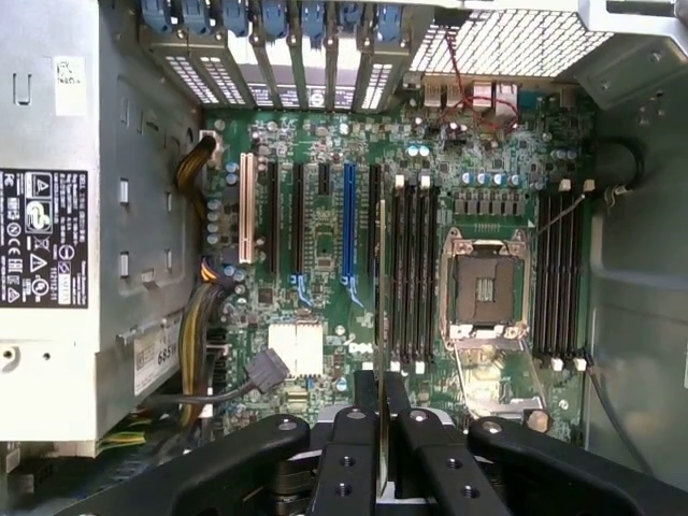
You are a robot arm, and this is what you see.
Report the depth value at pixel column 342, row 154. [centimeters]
roughly 34.8 cm
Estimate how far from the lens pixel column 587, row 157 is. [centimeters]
roughly 35.6 cm
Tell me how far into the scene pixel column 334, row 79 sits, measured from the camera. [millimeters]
roughly 282 mm
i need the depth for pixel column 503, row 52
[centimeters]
roughly 27.5 cm
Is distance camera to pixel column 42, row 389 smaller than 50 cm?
yes
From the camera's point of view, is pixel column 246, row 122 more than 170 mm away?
yes
